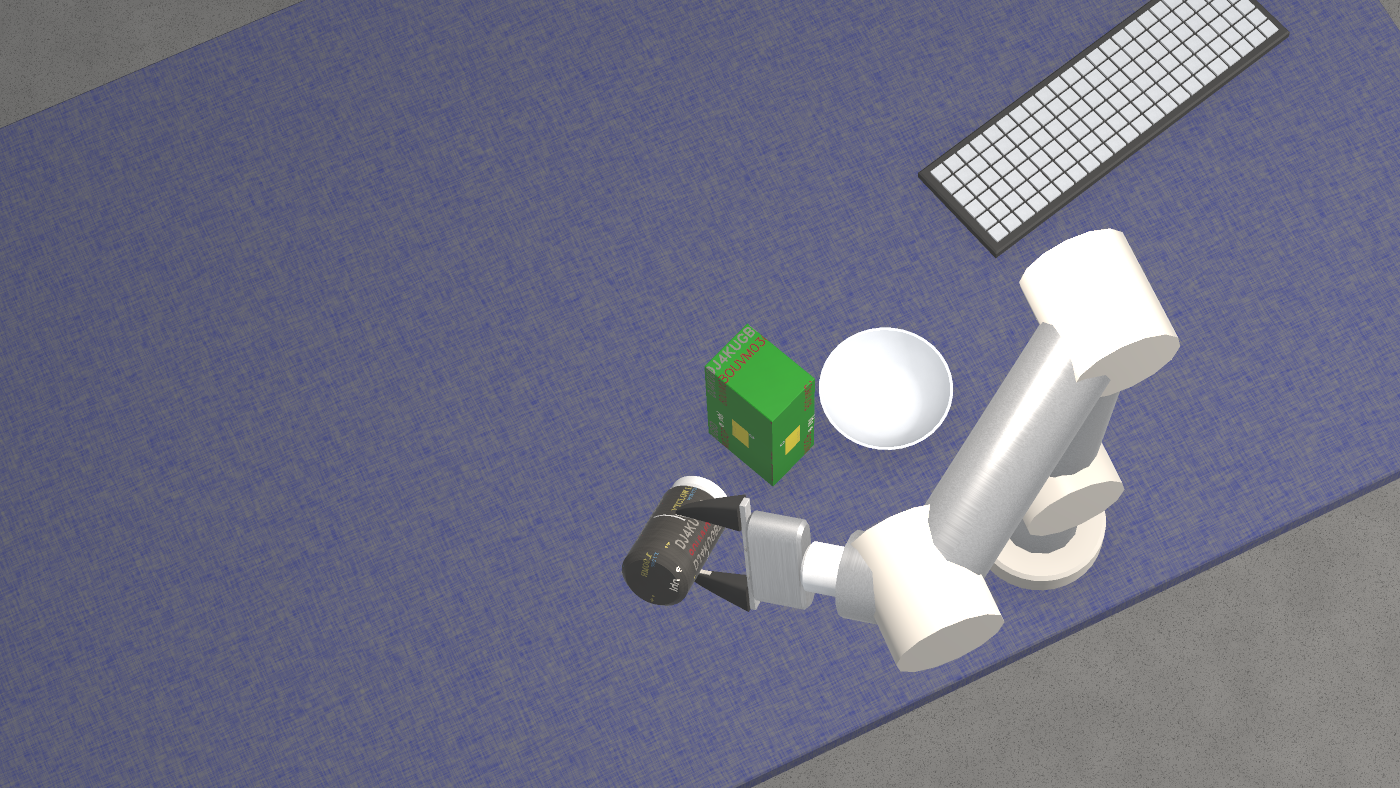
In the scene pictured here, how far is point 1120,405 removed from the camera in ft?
10.48

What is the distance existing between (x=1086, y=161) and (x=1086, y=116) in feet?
0.18

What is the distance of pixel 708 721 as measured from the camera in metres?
3.06

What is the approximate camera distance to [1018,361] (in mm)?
2668

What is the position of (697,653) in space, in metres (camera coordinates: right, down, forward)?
(-0.003, 0.267, 3.094)

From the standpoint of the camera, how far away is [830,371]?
10.449ft

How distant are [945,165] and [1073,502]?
52.7 cm

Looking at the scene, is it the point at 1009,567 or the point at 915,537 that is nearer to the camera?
the point at 915,537

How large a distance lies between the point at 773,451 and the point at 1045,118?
530mm

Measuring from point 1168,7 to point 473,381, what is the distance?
0.89 m

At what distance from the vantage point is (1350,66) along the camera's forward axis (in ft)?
11.00

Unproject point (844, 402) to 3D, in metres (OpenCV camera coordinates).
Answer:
(0.153, 0.009, 3.194)

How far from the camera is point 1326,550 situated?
3827 millimetres

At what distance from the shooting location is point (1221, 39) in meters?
3.35

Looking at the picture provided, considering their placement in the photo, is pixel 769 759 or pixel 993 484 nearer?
pixel 993 484

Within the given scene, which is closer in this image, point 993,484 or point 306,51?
point 993,484

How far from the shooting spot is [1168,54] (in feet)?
10.99
